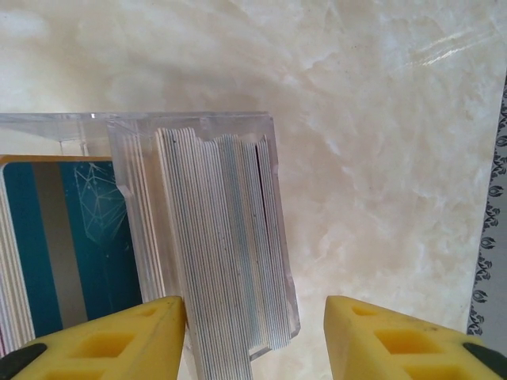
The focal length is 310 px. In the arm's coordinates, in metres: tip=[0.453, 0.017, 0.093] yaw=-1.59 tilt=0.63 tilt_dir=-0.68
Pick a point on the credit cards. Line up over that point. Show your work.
Credit cards: pixel (222, 237)
Going straight down, the gripper lands at: (247, 304)
Offset right in the picture ≈ -0.009 m
Offset up in the picture ≈ 0.022 m
Picture right, in the arm's axes = (cos(yaw), sin(yaw)) = (cos(-1.59), sin(-1.59)) = (-0.019, -1.000)
Picture up, in the arm's axes = (-sin(yaw), cos(yaw)) = (1.000, -0.019)
Move = offset right × picture right + offset up × picture up = -0.009 × (-0.019, -1.000) + 0.022 × (1.000, -0.019) = (0.022, 0.009) m
Goal = tip + move = (0.453, 0.017) + (0.022, 0.009) = (0.475, 0.026) m
Length of the move = √(0.022² + 0.009²) = 0.024 m
Lined up before the move (within 0.02 m)? 0.024 ≥ 0.02, so no
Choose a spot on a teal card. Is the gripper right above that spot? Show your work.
Teal card: pixel (71, 237)
Going straight down, the gripper lands at: (247, 304)
Offset right in the picture ≈ -0.049 m
Offset up in the picture ≈ 0.023 m
Picture right, in the arm's axes = (cos(yaw), sin(yaw)) = (cos(-1.59), sin(-1.59)) = (-0.019, -1.000)
Picture up, in the arm's axes = (-sin(yaw), cos(yaw)) = (1.000, -0.019)
Move = offset right × picture right + offset up × picture up = -0.049 × (-0.019, -1.000) + 0.023 × (1.000, -0.019) = (0.024, 0.049) m
Goal = tip + move = (0.453, 0.017) + (0.024, 0.049) = (0.477, 0.066) m
Length of the move = √(0.024² + 0.049²) = 0.055 m
Lined up (within 0.02 m)? 0.055 ≥ 0.02, so no
